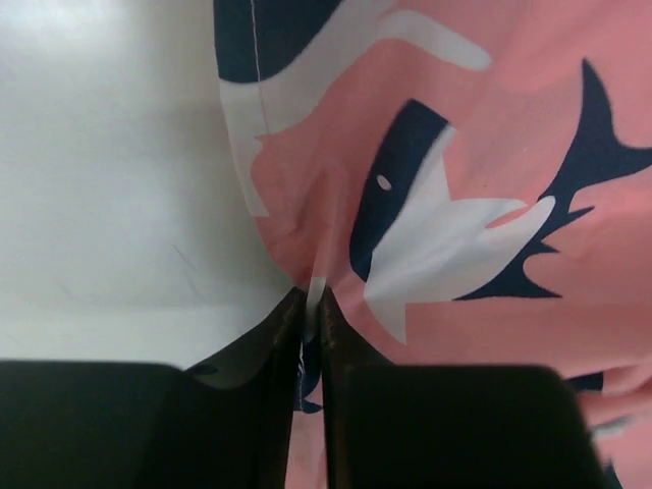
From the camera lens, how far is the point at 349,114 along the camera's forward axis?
117 mm

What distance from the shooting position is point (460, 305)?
172mm

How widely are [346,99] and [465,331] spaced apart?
117 millimetres

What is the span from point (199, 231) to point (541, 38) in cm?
11.7

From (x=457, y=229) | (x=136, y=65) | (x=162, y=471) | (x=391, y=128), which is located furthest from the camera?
(x=457, y=229)

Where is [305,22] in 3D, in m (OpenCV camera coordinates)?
(-0.005, -0.056, 0.099)

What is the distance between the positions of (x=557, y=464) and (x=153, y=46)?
0.109 metres

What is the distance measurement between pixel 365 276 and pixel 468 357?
73mm

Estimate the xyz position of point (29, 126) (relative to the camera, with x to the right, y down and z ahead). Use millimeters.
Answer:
(-74, -30, 99)

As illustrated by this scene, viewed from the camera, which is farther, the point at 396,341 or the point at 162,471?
the point at 396,341

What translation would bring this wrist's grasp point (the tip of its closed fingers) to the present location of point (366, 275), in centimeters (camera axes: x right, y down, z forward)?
(2.1, -0.6, 0.3)

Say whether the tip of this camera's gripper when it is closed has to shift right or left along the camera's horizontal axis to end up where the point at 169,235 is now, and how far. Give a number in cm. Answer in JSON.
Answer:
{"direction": "left", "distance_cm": 4.3}

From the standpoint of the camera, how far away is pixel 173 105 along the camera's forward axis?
0.103 metres

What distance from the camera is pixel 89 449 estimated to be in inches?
1.18

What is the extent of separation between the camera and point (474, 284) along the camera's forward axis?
167 mm

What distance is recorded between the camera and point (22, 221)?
0.370 feet

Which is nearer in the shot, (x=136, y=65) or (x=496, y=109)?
(x=136, y=65)

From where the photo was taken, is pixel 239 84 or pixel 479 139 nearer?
pixel 239 84

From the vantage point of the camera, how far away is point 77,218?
0.380ft

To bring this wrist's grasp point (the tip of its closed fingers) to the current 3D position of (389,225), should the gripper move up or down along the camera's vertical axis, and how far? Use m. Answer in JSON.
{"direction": "up", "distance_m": 0.025}

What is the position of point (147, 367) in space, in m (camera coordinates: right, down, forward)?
(-0.015, 0.010, 0.034)

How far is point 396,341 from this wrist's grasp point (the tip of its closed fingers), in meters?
0.053

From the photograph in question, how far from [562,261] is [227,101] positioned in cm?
14.8

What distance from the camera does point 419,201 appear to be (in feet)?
0.448

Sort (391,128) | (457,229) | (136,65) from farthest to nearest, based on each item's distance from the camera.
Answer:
(457,229)
(391,128)
(136,65)

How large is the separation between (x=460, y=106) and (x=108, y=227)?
0.371 feet

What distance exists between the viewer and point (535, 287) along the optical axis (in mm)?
174
